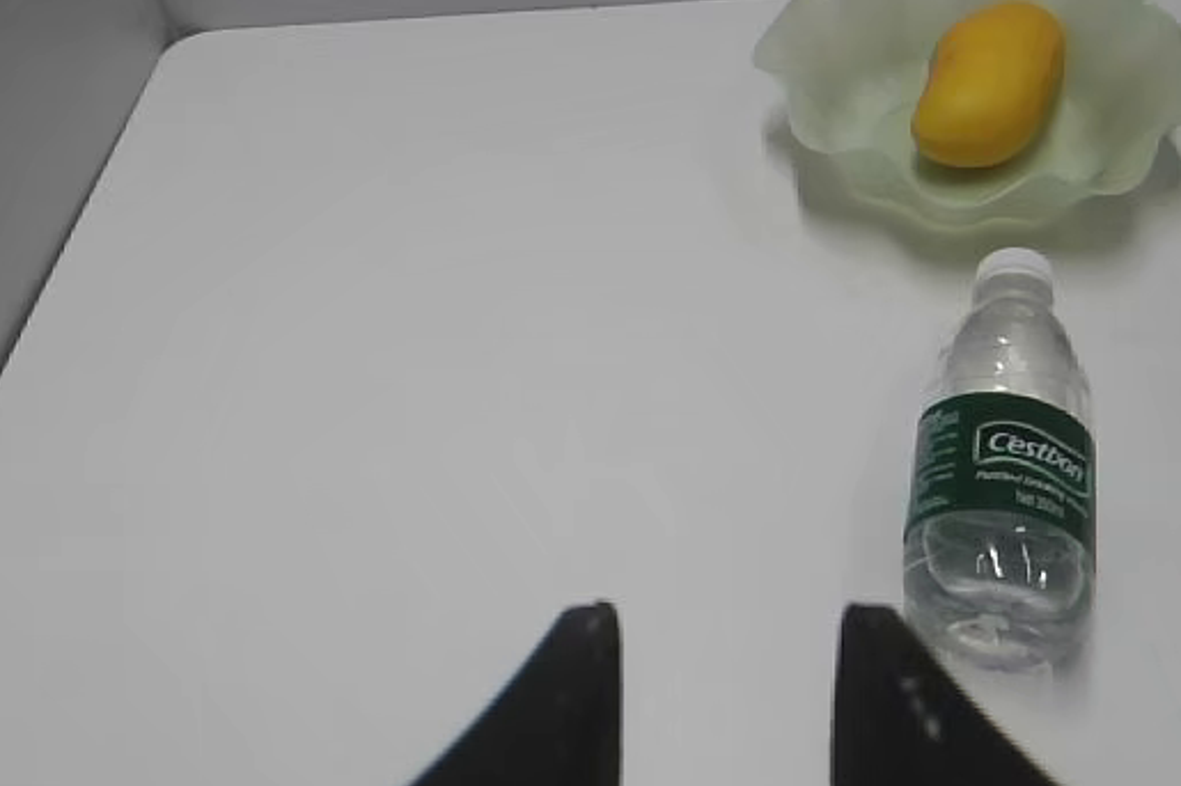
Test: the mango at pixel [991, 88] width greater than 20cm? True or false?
False
